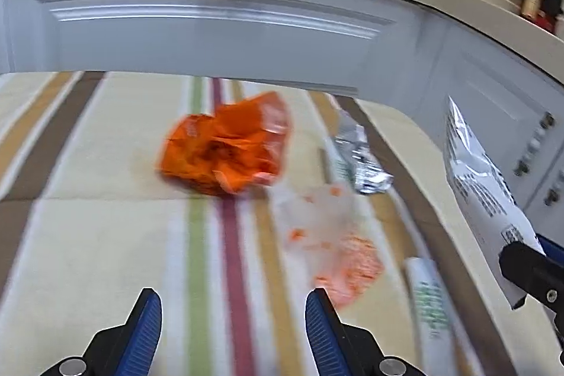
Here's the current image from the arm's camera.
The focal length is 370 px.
Operator: Measured against the orange bag seen at (231, 149), does the foil wrapper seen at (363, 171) sit left or right in the frame?
Robot: right
Operator: If the gripper fingers can only open to 0.96 in, is the orange bag seen at (231, 149) narrow enough to fit between them? Answer yes or no.
Robot: No
